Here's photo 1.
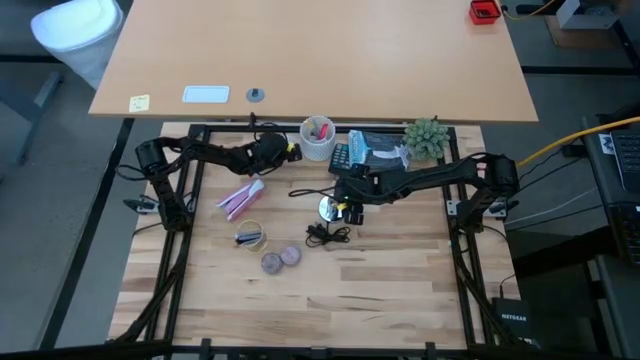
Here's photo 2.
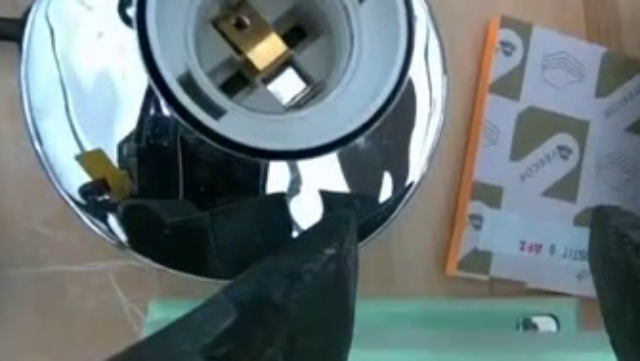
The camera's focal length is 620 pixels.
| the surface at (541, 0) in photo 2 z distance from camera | 178 mm |
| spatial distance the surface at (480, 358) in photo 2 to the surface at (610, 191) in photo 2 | 81 mm |
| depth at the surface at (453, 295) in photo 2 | 172 mm |
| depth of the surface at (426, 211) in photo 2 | 171 mm |
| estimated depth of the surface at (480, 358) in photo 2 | 128 mm |
